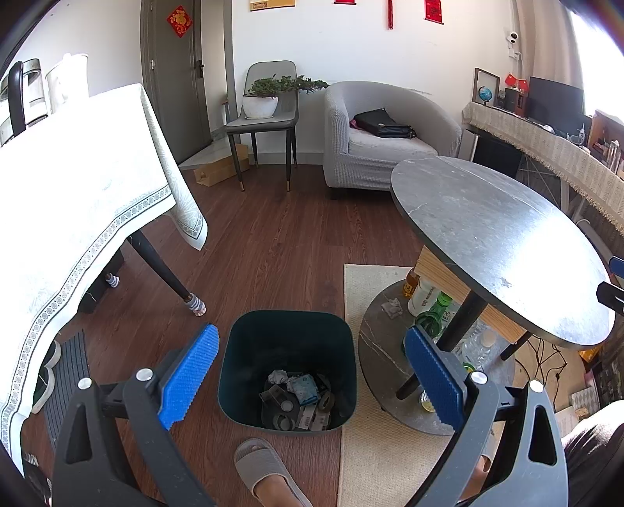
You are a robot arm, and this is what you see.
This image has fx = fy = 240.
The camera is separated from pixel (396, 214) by 1218 mm.
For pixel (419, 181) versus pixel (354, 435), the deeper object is pixel (354, 435).
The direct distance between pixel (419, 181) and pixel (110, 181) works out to 518 mm.
